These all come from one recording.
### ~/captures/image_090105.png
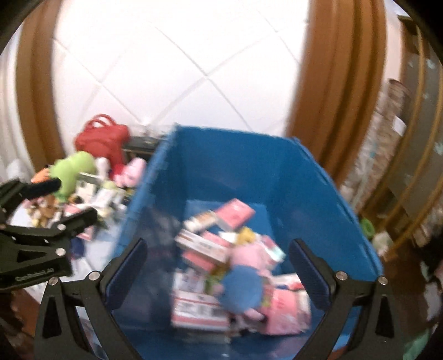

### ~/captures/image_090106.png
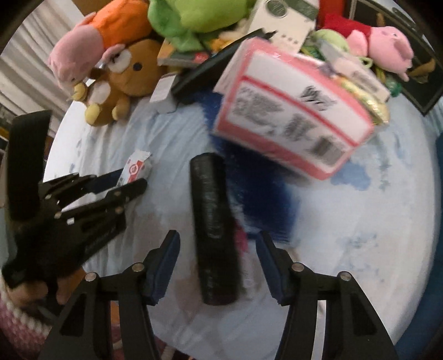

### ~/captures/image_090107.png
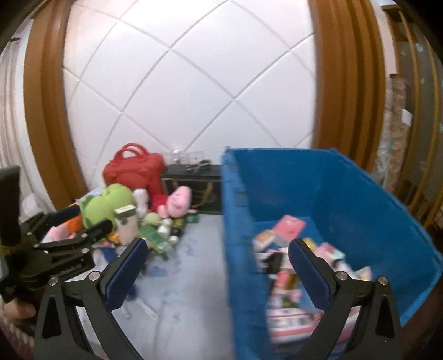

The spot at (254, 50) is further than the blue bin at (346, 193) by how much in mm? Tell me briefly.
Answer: by 170 millimetres
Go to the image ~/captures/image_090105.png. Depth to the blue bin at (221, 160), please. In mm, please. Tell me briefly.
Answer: Depth: 569 millimetres.
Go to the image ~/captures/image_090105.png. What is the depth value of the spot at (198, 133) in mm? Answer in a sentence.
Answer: The spot at (198, 133) sits about 512 millimetres away.
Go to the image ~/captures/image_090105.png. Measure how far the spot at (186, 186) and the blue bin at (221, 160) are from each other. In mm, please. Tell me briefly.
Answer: roughly 165 millimetres
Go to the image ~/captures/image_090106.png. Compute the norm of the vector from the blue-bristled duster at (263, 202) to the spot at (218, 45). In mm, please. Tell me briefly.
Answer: Around 214 millimetres, point to point.
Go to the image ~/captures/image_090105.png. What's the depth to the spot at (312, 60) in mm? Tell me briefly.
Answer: Maybe 506 millimetres.
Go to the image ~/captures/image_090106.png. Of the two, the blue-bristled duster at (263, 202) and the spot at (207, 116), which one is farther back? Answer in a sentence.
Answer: The spot at (207, 116) is the more distant one.
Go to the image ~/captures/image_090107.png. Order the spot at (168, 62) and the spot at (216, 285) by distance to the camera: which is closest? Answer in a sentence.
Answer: Pretty sure it's the spot at (216, 285).
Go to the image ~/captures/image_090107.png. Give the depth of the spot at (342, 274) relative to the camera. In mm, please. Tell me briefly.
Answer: Roughly 62 millimetres from the viewpoint.
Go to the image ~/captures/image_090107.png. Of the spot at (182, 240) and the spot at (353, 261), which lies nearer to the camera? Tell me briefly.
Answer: Should be the spot at (353, 261).
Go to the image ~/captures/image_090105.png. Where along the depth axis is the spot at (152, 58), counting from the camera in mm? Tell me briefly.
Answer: Somewhere near 596 millimetres.
